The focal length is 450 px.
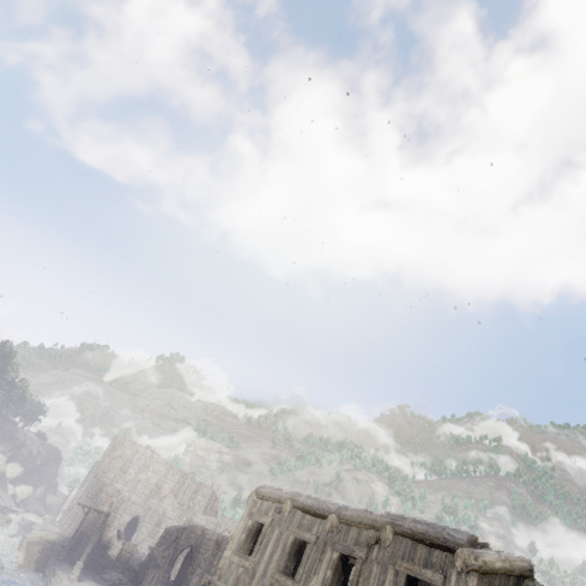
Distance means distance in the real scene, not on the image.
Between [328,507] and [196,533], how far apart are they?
158 feet

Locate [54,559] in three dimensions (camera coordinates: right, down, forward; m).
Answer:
(-21.96, 25.05, 50.08)

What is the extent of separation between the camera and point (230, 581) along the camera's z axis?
51.0 feet

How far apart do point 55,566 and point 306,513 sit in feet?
140

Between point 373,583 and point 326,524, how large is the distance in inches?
95.0

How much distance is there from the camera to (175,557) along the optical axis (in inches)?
2162

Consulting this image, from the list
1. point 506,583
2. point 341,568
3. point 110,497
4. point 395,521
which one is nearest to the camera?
point 506,583

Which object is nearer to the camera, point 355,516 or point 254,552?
point 355,516

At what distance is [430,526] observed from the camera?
1106 centimetres

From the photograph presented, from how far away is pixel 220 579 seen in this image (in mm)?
15939

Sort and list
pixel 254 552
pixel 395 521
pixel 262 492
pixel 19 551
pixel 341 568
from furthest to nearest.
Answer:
pixel 19 551, pixel 262 492, pixel 254 552, pixel 341 568, pixel 395 521

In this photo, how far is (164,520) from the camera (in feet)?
242

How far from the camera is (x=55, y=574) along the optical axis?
139 feet

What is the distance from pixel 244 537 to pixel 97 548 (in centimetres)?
4385

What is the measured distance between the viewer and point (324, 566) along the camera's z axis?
13.0 metres

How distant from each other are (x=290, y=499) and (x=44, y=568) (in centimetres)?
4688

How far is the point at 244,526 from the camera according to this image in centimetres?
1665

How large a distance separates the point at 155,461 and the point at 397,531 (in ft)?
229

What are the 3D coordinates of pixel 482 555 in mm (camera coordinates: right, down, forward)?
(4176, 5579, 10076)

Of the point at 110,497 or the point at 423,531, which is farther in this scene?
the point at 110,497

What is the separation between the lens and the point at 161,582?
41786 millimetres

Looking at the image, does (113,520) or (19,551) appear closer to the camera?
(19,551)

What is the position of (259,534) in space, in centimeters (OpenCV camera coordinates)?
(-88, 822, 1707)
